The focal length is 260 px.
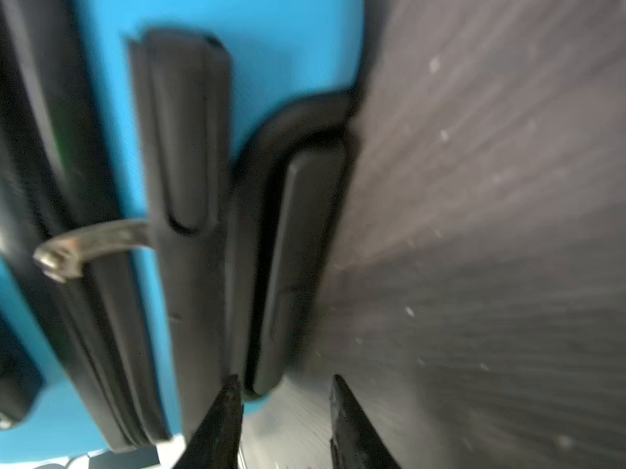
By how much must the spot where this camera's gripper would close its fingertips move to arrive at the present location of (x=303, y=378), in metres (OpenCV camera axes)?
(0.003, 0.041, 0.086)

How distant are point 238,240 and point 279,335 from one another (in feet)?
0.20

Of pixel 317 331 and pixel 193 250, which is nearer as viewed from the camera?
pixel 193 250

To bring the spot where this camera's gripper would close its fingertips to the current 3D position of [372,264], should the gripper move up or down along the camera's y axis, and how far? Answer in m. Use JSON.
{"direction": "up", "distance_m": 0.040}

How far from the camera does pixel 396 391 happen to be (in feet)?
0.31

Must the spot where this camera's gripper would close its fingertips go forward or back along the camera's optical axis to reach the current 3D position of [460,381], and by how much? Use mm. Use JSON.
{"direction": "back", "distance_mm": 21}

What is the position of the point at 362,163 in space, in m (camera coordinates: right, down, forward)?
(0.019, -0.027, 0.108)

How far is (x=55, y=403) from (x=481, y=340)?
18.1 centimetres

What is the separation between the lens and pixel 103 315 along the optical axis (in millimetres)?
93

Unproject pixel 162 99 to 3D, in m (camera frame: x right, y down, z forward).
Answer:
(-0.032, -0.027, 0.053)

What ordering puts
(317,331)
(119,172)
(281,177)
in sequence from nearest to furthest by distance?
1. (119,172)
2. (281,177)
3. (317,331)

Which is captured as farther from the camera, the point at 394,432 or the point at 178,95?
the point at 394,432

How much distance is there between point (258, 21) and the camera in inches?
2.56

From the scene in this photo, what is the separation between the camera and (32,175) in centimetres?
6.1

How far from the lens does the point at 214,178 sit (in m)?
0.07

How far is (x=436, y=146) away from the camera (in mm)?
74

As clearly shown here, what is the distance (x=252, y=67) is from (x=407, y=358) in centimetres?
9.5

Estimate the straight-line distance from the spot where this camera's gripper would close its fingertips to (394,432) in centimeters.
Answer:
4.2

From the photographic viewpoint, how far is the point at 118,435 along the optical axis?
13.6 centimetres

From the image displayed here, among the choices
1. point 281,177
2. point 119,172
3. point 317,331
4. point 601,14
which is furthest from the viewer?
point 317,331

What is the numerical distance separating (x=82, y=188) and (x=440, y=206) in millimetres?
97

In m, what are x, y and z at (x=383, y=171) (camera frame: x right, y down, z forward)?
(0.024, -0.021, 0.095)

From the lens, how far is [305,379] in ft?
0.58

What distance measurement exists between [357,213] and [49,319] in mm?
122

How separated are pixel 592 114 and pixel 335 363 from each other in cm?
12.3

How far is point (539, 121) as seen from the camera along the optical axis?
0.05 m

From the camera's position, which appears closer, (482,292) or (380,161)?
(482,292)
